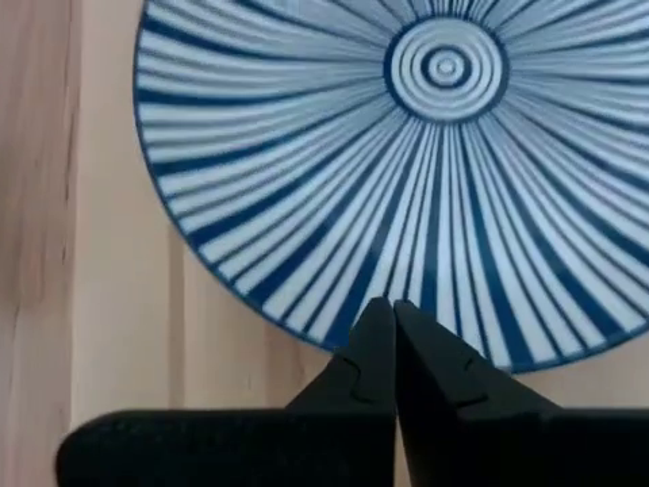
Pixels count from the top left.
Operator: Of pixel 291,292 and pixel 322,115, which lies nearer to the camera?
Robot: Pixel 291,292 is nearer the lens.
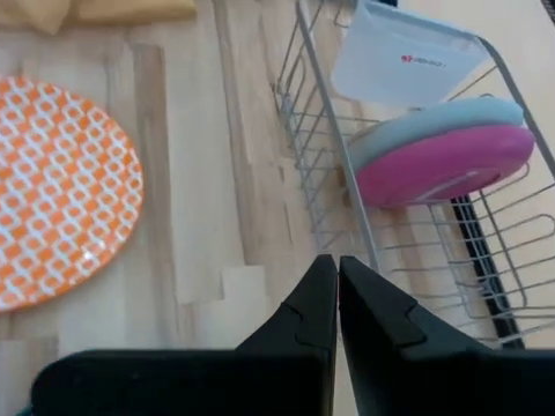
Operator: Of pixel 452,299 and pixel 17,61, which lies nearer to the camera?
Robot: Pixel 17,61 is nearer the lens.
